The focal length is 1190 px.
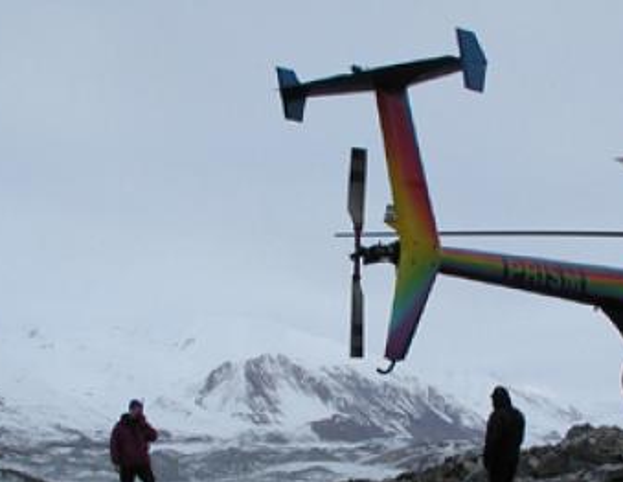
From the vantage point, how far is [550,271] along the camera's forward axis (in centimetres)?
996

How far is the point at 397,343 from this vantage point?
9154 mm

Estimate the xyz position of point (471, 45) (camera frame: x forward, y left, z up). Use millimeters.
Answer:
(9418, -1254, 1519)

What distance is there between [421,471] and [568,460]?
2.37 metres

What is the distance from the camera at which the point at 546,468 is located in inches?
717

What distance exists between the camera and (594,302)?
10283 millimetres

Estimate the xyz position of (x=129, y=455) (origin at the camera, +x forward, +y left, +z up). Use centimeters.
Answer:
(1821, 278, -328)

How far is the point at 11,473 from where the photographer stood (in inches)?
1838

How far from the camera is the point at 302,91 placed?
10.6m

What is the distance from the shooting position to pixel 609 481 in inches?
605

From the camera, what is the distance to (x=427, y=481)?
1801 centimetres

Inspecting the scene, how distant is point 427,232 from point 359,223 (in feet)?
2.38

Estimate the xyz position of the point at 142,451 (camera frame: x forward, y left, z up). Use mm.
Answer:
(18285, 2597, -3239)

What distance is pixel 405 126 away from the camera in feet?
33.5
